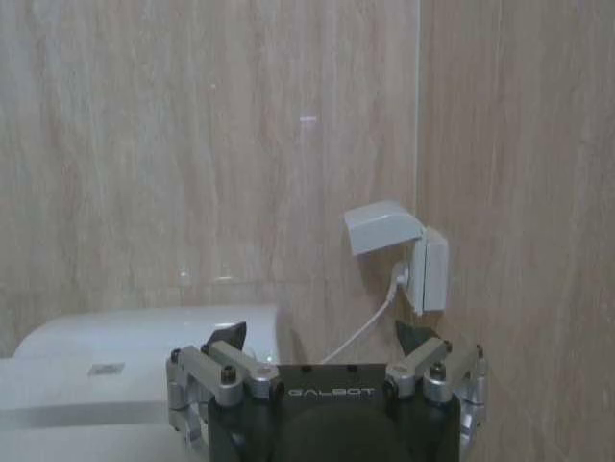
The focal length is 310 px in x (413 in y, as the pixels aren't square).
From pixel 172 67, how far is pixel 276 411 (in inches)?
23.25

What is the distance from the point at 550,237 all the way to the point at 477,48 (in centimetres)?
21.5

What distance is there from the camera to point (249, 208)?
2.028ft

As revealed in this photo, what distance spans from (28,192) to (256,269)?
1.516 ft

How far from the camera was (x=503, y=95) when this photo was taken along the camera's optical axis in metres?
0.35

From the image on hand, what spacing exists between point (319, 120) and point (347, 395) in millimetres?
514

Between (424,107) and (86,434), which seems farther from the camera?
(424,107)

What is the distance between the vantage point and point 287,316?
64.6 cm

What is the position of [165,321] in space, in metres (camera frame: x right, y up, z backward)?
(-0.237, -0.106, -0.509)

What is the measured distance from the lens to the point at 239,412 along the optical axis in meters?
0.12

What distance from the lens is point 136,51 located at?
0.57 metres

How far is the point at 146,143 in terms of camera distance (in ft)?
1.96

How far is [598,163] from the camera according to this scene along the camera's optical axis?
0.24 m

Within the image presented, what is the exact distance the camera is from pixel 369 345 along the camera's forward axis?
2.145 feet

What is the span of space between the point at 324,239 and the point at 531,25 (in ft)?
1.34

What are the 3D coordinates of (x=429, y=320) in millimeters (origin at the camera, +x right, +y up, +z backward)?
(214, -114, -556)

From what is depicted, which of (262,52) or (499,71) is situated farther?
(262,52)

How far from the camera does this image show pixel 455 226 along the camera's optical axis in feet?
1.51

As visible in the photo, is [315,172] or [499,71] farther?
[315,172]

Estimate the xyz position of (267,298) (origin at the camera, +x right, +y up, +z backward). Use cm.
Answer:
(-8.7, -9.8, -64.4)

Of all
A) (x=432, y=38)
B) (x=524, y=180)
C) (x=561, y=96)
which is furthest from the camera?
(x=432, y=38)

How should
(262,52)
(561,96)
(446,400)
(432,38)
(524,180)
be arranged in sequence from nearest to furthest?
1. (446,400)
2. (561,96)
3. (524,180)
4. (432,38)
5. (262,52)

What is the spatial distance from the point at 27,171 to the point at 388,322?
0.76 metres
